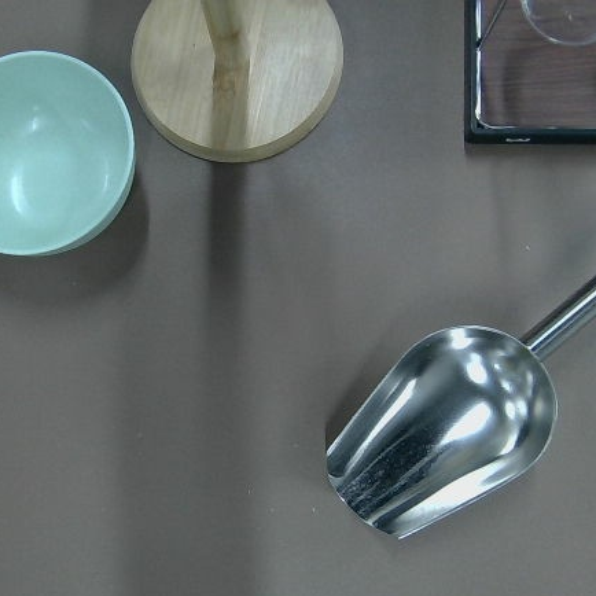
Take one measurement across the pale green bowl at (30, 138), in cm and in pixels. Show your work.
True size ≈ 13.1 cm
Opposite edges: (30, 52), (30, 254)
Size in pixels = 254 - 52 = 202 px
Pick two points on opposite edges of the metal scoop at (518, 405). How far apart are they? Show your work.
True size ≈ 8.1 cm
Opposite edges: (475, 327), (543, 450)
Size in pixels = sqrt((543 - 475)^2 + (450 - 327)^2) = 141 px
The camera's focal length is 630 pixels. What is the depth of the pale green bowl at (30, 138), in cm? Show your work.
Depth = focal length * true size / size in pixels = 630 * 13.1 / 202 = 40.9 cm
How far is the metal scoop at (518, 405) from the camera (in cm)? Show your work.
Depth = focal length * true size / size in pixels = 630 * 8.1 / 141 = 36.2 cm
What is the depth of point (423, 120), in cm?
44.3
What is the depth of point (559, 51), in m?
0.44
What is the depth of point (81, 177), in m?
0.45
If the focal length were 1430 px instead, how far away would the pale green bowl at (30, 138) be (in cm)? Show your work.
Depth = focal length * true size / size in pixels = 1430 * 13.1 / 202 = 92.7 cm
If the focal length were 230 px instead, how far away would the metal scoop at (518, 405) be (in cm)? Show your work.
Depth = focal length * true size / size in pixels = 230 * 8.1 / 141 = 13.2 cm
